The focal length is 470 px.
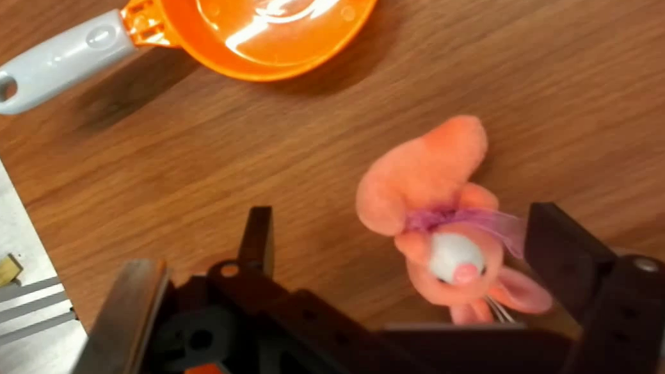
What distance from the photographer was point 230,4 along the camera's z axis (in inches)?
7.70

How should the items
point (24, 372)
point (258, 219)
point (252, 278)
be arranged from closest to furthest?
point (252, 278)
point (258, 219)
point (24, 372)

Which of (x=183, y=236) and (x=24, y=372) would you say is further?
(x=24, y=372)

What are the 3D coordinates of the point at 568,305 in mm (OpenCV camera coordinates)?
(68, 35, 140)

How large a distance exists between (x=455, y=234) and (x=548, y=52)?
0.080 metres

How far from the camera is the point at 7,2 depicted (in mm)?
223

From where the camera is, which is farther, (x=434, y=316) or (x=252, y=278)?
(x=434, y=316)

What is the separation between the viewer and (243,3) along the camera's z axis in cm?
19.6

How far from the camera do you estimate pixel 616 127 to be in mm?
183

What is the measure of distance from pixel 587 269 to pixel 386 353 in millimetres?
79

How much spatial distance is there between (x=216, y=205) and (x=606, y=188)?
166mm

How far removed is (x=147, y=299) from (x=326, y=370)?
0.044m

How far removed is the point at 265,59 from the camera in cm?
19.3

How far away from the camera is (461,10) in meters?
0.186

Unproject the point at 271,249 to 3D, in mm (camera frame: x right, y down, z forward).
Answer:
(-18, 19, 140)

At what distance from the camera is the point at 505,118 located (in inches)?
7.48

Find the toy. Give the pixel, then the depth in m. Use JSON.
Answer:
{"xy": [420, 180], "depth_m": 0.179}

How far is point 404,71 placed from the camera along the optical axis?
0.639 feet
